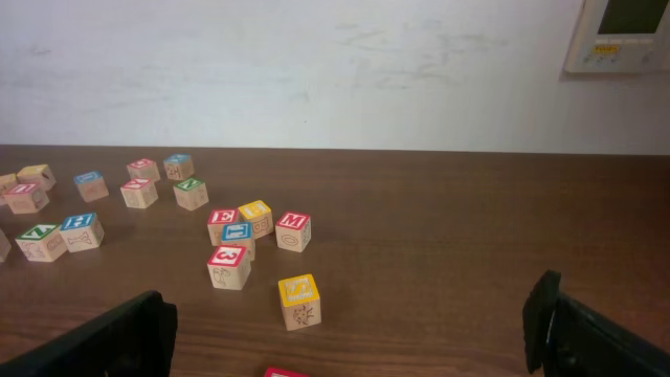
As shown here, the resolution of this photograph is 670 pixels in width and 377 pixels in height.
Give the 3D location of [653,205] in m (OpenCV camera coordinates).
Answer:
(0.435, 0.025, 0.455)

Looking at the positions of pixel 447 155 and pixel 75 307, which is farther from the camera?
pixel 447 155

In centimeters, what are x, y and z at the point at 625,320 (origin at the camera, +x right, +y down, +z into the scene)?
(25.7, 11.7, 29.5)

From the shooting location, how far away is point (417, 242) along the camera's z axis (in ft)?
1.29

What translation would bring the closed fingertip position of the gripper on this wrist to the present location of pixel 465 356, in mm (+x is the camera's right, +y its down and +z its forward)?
(106, 99, 172)

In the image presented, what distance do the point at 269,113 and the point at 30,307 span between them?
41.8 cm

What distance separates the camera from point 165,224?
1.408 feet

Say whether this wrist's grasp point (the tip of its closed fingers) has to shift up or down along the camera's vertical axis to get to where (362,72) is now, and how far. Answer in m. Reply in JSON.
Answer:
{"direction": "up", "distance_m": 0.225}

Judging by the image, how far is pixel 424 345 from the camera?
276mm

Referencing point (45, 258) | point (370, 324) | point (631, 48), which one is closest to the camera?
point (370, 324)

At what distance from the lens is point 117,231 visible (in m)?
0.42

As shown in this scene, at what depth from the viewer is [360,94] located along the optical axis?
580mm

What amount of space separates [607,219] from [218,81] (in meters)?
0.61

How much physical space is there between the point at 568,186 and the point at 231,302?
1.628 feet

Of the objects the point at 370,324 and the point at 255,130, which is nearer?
the point at 370,324

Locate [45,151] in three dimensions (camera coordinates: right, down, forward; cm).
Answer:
(-54.4, -6.8, 63.8)

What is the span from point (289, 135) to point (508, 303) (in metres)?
0.44

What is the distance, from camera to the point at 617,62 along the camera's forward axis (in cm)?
52.4

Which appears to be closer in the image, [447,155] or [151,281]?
[151,281]

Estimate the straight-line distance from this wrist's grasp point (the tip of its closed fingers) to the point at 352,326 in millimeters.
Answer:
216

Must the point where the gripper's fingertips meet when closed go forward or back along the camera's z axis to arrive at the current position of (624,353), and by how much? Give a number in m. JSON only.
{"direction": "back", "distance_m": 0.032}

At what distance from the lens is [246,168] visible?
566 mm

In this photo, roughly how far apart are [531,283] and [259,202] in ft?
1.00

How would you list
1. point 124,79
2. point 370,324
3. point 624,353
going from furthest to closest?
point 124,79, point 370,324, point 624,353

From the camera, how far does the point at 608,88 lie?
0.55m

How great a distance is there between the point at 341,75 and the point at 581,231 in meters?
0.41

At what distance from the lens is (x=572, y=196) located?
479 millimetres
